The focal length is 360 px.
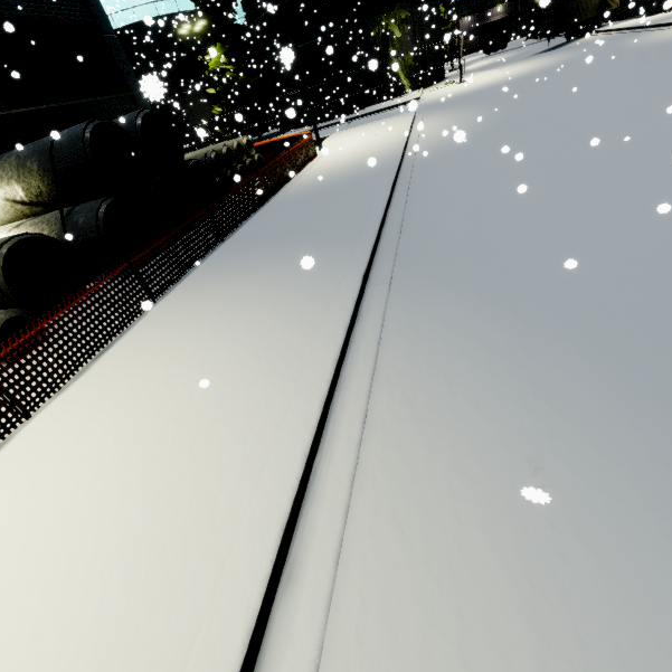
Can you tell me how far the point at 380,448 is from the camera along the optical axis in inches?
135

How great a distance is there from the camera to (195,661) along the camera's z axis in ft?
7.29

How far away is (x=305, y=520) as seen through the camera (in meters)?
2.99

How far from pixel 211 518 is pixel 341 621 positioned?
1.28 m

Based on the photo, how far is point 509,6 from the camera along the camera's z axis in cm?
6686

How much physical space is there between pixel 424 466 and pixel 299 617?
4.81ft

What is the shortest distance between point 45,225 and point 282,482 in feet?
36.9

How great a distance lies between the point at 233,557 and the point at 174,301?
219 inches

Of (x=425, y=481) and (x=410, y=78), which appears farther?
(x=410, y=78)

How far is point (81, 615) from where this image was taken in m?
2.64

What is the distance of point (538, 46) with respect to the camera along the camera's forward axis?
39.8 m

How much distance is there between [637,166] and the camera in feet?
23.2

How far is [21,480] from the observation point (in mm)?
3994

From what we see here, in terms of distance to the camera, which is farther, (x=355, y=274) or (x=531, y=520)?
(x=355, y=274)

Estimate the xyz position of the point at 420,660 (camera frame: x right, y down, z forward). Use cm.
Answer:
(51, 194, 220)

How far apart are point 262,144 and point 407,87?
19.1 meters

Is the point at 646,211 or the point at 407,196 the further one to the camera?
the point at 407,196

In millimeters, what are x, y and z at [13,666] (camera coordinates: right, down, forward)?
(-2232, 2288, 2485)

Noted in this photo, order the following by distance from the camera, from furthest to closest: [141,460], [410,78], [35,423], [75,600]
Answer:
[410,78] > [35,423] > [141,460] > [75,600]

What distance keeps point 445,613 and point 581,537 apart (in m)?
1.05

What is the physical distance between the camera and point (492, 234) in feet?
20.9

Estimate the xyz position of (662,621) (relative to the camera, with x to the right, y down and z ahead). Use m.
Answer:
(1.83, 1.60, 2.07)

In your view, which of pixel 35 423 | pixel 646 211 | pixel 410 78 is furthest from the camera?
pixel 410 78
